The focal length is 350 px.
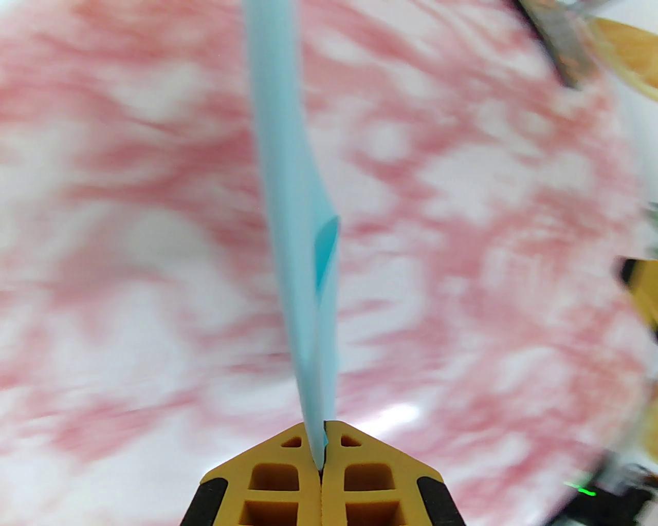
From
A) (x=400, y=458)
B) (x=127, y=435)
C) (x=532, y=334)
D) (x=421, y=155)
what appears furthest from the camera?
(x=532, y=334)

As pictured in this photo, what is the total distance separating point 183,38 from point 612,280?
46.9 centimetres

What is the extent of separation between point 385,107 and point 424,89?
0.04 m

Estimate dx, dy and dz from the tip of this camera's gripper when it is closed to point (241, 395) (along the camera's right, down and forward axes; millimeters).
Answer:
(-37, 26, 86)

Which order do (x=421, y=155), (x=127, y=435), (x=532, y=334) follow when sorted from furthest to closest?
1. (x=532, y=334)
2. (x=421, y=155)
3. (x=127, y=435)

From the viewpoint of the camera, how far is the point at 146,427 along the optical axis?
0.16 metres

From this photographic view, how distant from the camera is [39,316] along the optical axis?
0.475 ft

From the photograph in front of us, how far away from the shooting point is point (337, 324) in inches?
7.60

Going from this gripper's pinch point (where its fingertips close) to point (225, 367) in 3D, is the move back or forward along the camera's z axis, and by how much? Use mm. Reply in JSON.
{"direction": "forward", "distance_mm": 84}

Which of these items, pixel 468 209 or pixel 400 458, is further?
pixel 468 209

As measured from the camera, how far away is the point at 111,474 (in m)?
0.15

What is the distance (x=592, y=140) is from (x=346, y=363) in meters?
0.37

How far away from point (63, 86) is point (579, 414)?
21.56 inches

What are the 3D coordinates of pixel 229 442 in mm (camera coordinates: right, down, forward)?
(-51, 101, 175)

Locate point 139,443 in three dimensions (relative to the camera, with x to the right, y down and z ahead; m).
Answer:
(-0.104, 0.104, 0.160)

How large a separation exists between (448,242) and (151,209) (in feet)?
0.58

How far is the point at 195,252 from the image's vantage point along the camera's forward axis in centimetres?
17.2

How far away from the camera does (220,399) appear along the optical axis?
0.572 ft

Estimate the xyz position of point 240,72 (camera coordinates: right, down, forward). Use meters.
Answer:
(-0.046, -0.114, 0.178)

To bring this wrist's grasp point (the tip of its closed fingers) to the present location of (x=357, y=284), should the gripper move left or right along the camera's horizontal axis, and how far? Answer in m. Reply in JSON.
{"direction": "right", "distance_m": 0.027}

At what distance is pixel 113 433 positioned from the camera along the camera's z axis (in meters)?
0.16

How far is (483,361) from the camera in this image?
0.732ft

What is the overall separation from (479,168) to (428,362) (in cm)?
14.0

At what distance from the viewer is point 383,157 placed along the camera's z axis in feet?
0.66

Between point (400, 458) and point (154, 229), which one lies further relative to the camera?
point (154, 229)

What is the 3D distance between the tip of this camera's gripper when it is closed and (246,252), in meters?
0.11

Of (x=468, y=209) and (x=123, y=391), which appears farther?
(x=468, y=209)
